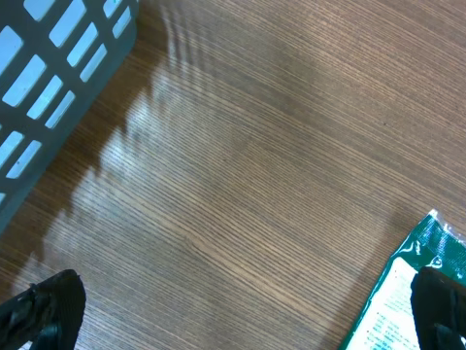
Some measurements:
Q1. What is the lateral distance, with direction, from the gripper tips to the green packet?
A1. 14.9 cm to the right.

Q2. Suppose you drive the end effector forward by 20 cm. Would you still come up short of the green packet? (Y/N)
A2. N.

